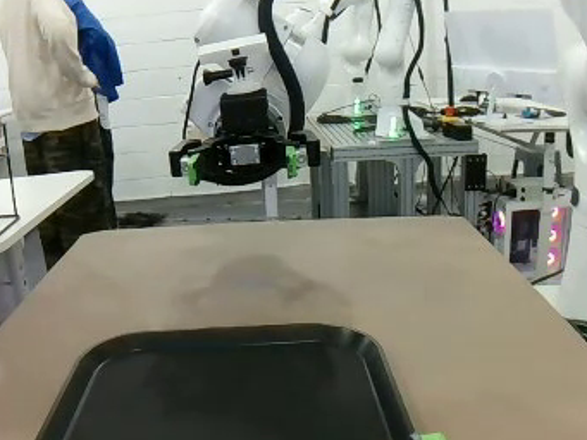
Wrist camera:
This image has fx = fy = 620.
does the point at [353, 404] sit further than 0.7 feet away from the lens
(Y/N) Y
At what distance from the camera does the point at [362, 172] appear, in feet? 9.6 feet
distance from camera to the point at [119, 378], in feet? 1.7 feet
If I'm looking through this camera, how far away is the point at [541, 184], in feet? 8.6 feet
